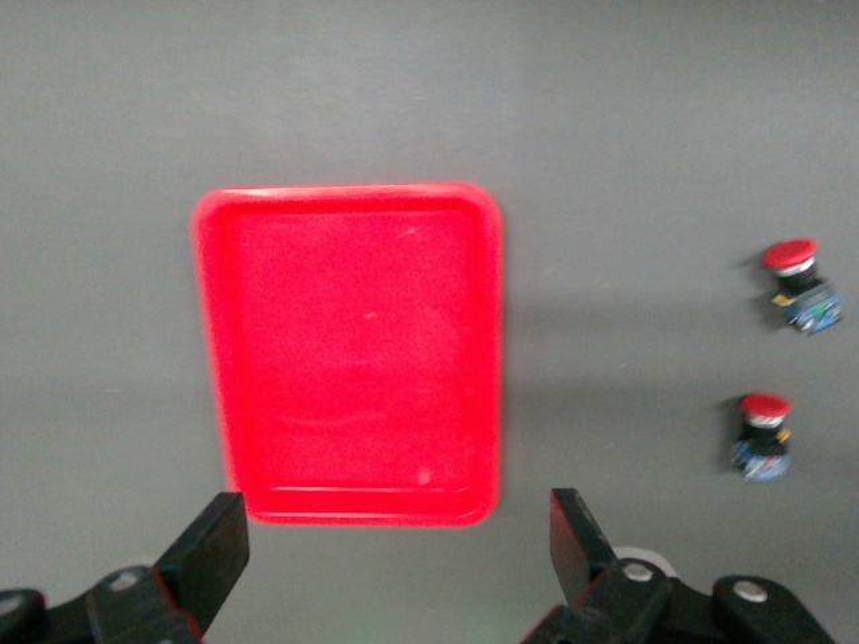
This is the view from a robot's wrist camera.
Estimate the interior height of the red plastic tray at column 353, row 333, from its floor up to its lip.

0.9 in

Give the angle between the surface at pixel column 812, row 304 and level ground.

2 degrees

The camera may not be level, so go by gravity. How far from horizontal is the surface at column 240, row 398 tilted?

44 degrees

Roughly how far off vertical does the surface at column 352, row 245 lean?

90 degrees

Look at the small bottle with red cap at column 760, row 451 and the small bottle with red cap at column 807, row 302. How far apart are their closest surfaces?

2.5 in

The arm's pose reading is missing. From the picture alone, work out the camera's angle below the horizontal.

75 degrees

